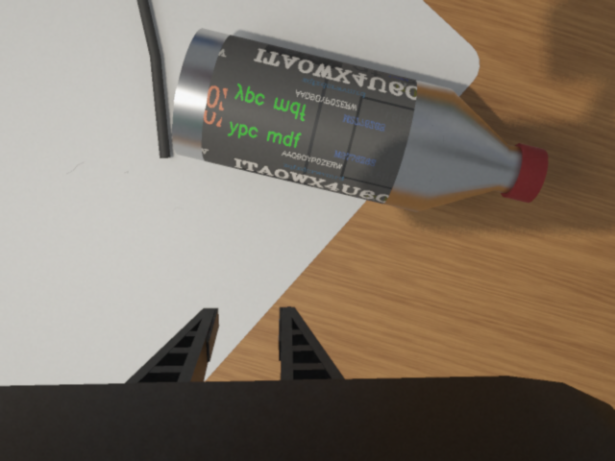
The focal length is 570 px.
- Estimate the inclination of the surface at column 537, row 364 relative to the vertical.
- 90°
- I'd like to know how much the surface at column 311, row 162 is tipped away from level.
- 39°
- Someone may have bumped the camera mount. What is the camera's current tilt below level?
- 83°
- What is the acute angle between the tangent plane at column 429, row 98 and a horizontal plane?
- 44°
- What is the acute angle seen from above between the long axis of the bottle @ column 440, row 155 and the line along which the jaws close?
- 14°
